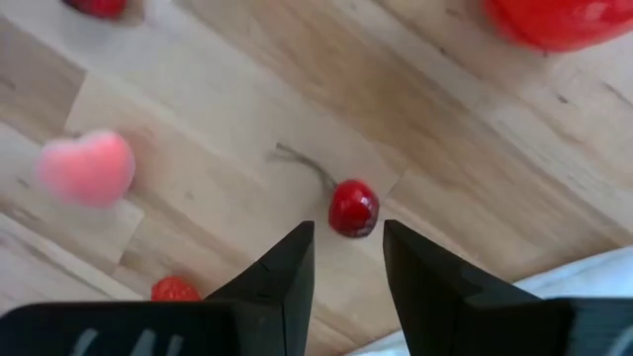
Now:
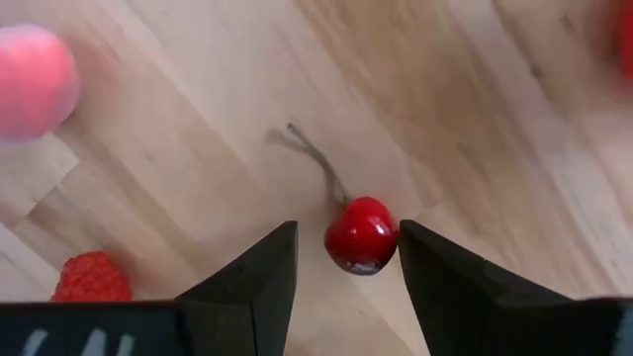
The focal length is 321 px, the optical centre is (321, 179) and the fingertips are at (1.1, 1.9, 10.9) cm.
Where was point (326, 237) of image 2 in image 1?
[329, 217]
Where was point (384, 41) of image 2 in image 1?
[327, 66]
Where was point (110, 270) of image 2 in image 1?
[183, 286]
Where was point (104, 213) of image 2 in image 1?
[169, 246]
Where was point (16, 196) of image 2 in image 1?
[108, 250]
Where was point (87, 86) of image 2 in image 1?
[139, 159]
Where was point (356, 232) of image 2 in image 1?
[346, 207]
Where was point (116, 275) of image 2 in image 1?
[188, 289]
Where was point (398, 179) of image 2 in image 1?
[369, 160]
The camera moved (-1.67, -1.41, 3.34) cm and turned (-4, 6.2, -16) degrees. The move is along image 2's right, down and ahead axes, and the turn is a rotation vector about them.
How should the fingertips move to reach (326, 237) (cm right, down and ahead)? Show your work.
Match in image 1: (329, 217)
Lens distortion: small
Without the rotation = (329, 217) rotated by (4, -6.2, 16) degrees = (287, 191)
Disparity in y = 191 - 237 = -46 px
Pixels from centre = 191 - 179 = 12 px
Depth = (focal length × move down - pixels from centre × move ahead) / disparity = (321 × (-1.41) - 12 × 3.34) / (-46) = (-452.61 - 40.08) / (-46) = -492.69 / (-46) = 10.7 cm
Right of the camera = (x - centre x) × depth / focal length = (326 - 321) × 10.7 / 321 = 0.2 cm
Down from the camera = (y - centre y) × depth / focal length = (237 - 179) × 10.7 / 321 = 1.9 cm
From the fingertips = (right, down, depth) - fingertips = (0.2, 1.9, 10.7) - (1.1, 1.9, 10.9) = (-0.9, 0.0, -0.2) cm
Between the fingers? yes
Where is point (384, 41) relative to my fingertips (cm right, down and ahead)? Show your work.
Match in image 1: (327, 66)
Lens distortion: small
Without the rotation = (327, 66) rotated by (4, -6.2, 16) degrees = (327, 42)
Disparity in x = 327 - 384 = -57 px
Pixels from centre = 327 - 321 = 6 px
Depth = (focal length × move right - pixels from centre × move ahead) / disparity = (321 × (-1.67) - 6 × 3.34) / (-57) = (-536.07 - 20.04) / (-57) = -556.11 / (-57) = 9.8 cm
Right of the camera = (x - centre x) × depth / focal length = (384 - 321) × 9.8 / 321 = 1.9 cm
Down from the camera = (y - centre y) × depth / focal length = (41 - 179) × 9.8 / 321 = -4.2 cm
From the fingertips = (right, down, depth) - fingertips = (1.9, -4.2, 9.8) - (1.1, 1.9, 10.9) = (0.8, -6.1, -1.1) cm
Between the fingers? no
